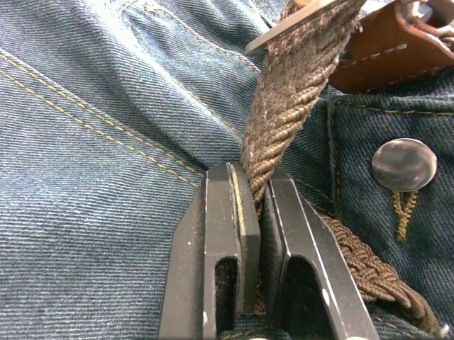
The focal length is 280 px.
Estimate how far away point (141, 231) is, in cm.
8.9
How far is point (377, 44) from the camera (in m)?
0.068
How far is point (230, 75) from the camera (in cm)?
12.4
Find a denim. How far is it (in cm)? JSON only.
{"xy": [126, 95], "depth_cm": 10.7}
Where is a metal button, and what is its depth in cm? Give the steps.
Position in the image: (404, 162)
Endpoints: (404, 138), (404, 191)
Span in the image = 191 - 138 = 53 px
Real span ≈ 1.5 cm
Distance from the camera = focal length · real span / span in the image = 280 · 1.5 / 53 = 7.9 cm
